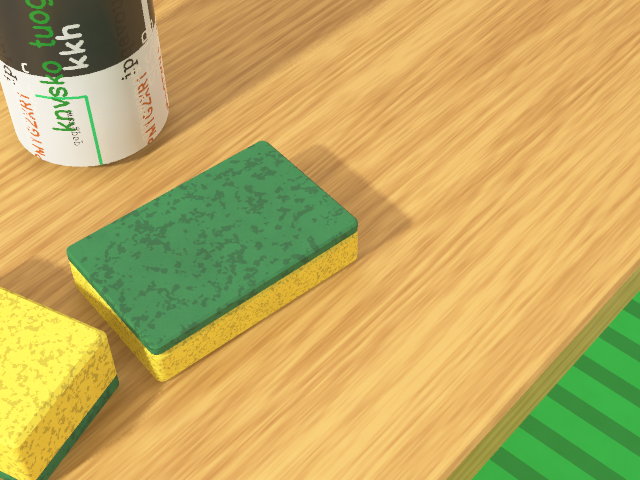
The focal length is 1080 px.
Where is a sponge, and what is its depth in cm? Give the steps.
Location: (212, 257)
Endpoints: (106, 320), (317, 186)
Span in pixels = √((317 − 106)² + (320 − 186)²) = 250 px
True span ≈ 10.4 cm
Distance = focal length × true span / span in pixels = 1080 × 10.4 / 250 = 44.9 cm
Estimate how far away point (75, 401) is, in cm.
39.4
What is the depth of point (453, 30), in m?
0.571
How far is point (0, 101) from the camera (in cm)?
53.7
